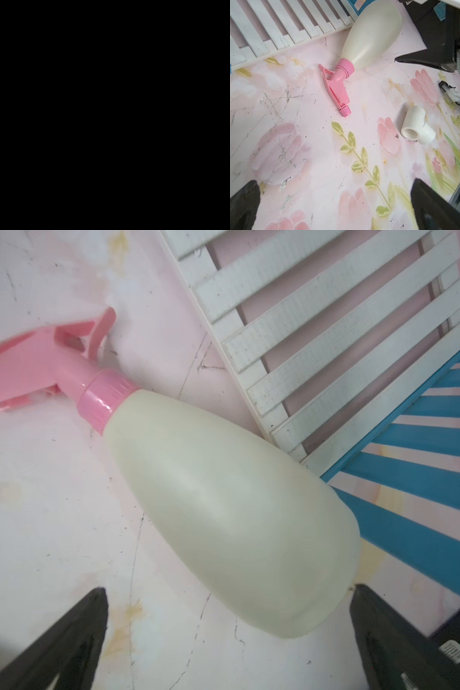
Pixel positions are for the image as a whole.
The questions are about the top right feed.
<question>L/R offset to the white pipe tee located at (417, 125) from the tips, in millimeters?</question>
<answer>Should be 156 millimeters right.</answer>
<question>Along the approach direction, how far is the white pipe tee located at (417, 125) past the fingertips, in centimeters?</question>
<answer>18.2 centimeters in the pointing direction.</answer>
